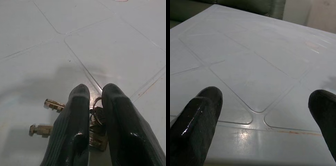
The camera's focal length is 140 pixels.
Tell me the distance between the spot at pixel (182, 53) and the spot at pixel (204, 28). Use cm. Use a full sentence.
Between the spot at pixel (182, 53) and the spot at pixel (204, 28), the distance is 16.0cm.
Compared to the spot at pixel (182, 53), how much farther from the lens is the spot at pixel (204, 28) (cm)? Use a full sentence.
The front-to-back separation from the spot at pixel (182, 53) back to the spot at pixel (204, 28) is 13.3cm.
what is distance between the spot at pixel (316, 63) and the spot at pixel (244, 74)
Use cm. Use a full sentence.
The vector from the spot at pixel (316, 63) to the spot at pixel (244, 74) has a length of 18.9cm.
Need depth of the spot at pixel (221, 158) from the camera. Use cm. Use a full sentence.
The spot at pixel (221, 158) has a depth from the camera of 10.2cm.
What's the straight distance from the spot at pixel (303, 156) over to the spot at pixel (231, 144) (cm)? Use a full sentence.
A straight line from the spot at pixel (303, 156) to the spot at pixel (231, 144) would be 5.8cm long.
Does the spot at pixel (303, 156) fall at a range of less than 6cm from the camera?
No
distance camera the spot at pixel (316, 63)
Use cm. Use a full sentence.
From where the picture was taken, the spot at pixel (316, 63) is about 30.8cm away.
